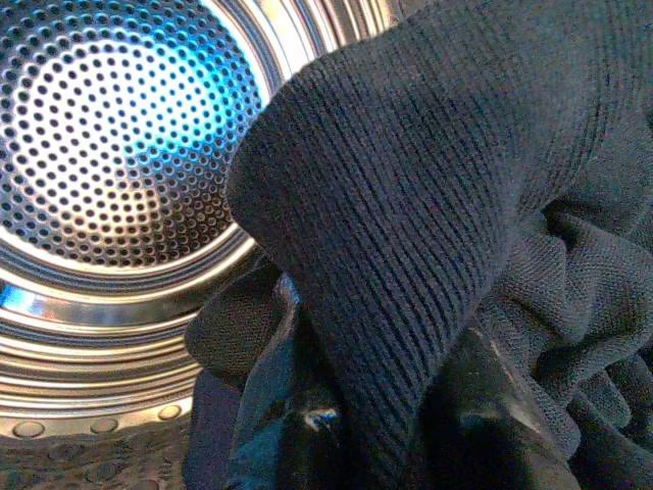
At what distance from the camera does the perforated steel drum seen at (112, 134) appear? 42.8 cm.
